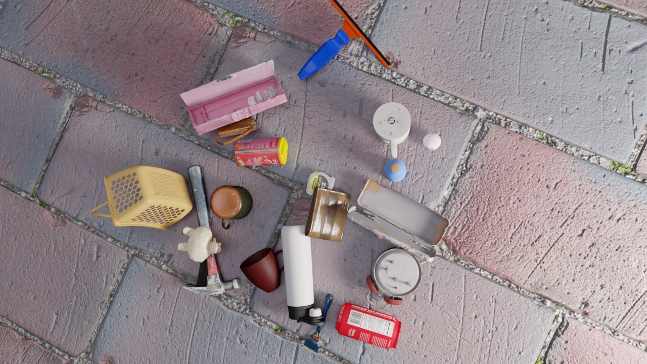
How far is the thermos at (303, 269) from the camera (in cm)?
109.4
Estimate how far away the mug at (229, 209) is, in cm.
113.2
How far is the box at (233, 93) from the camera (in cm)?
109.3
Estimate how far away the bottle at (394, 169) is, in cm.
104.6
